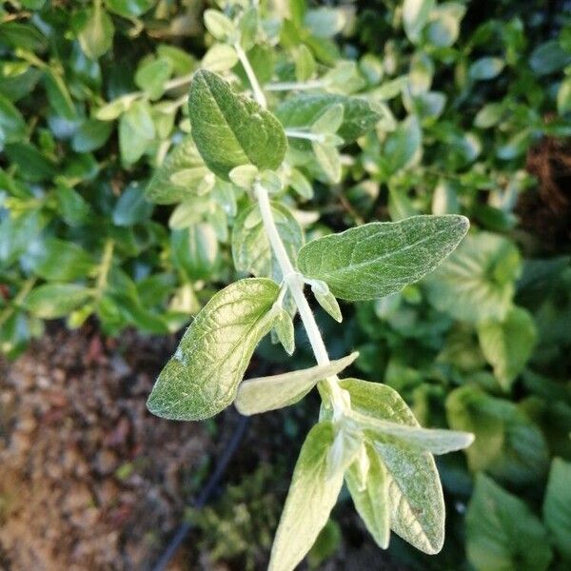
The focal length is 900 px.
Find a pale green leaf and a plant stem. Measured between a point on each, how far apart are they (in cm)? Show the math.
Pale green leaf: at (404, 470), depth ~ 25.1 cm
Plant stem: at (288, 267), depth ~ 26.5 cm
Gap in the image plane ~ 6.5 cm
Depth gap = 26.5 - 25.1 = 1.4 cm
Straight-line distance = sqrt(gap in the image plane**2 + depth gap**2) = sqrt(6.5**2 + 1.4**2) = 6.6 cm
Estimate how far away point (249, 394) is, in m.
0.221
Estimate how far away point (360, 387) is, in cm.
25.7
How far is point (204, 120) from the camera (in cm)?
26.1
